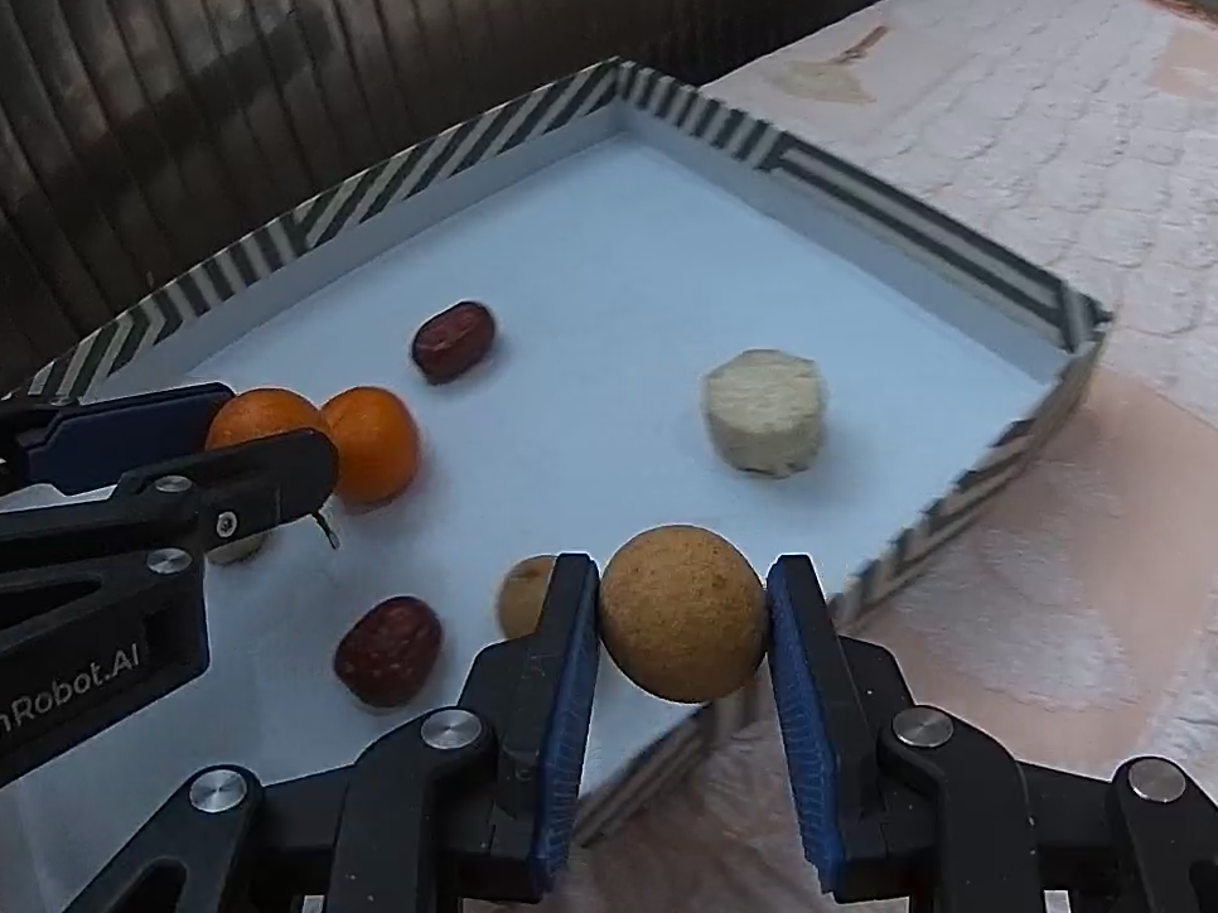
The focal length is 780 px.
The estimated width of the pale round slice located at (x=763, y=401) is 1 in.
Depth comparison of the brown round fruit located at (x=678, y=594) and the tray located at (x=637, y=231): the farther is the tray.
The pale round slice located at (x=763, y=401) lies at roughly 7 in from the camera.
